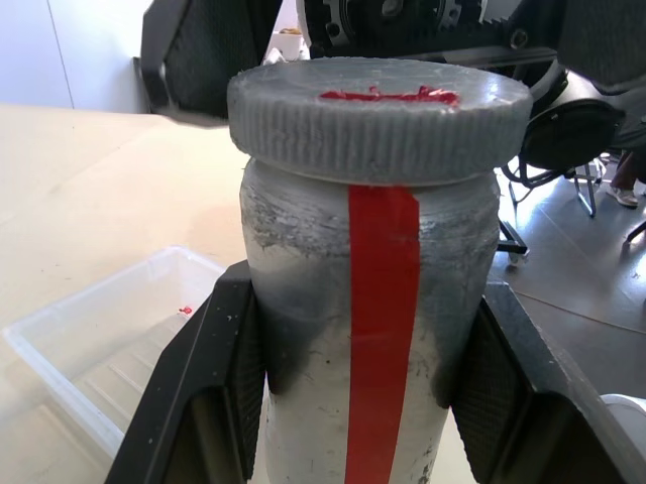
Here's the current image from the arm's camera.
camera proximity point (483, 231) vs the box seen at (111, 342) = point (483, 231)
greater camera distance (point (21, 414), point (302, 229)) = point (21, 414)
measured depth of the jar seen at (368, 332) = 63 millimetres
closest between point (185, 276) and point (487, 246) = point (487, 246)
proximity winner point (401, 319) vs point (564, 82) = point (401, 319)
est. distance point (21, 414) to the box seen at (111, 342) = 50 millimetres
